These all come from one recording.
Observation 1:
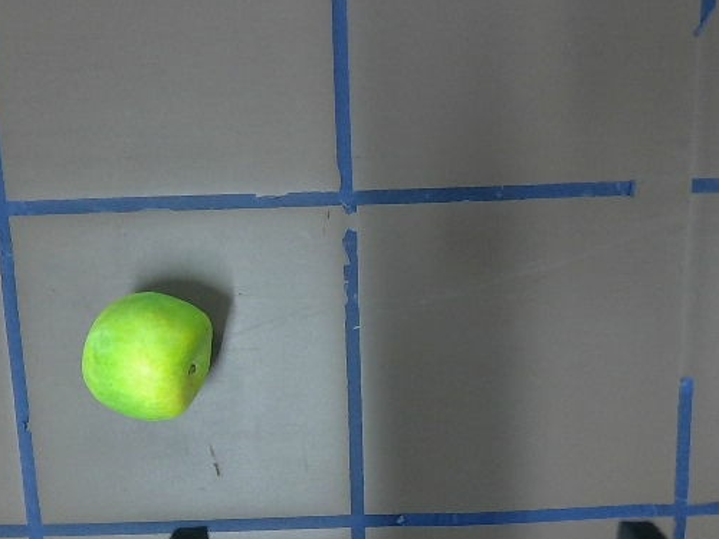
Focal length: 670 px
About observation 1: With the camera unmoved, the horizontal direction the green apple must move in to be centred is right.
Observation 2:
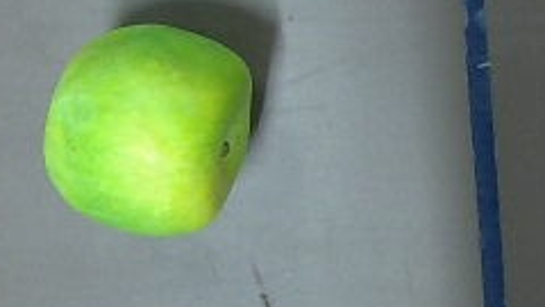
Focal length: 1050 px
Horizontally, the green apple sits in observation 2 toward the left.
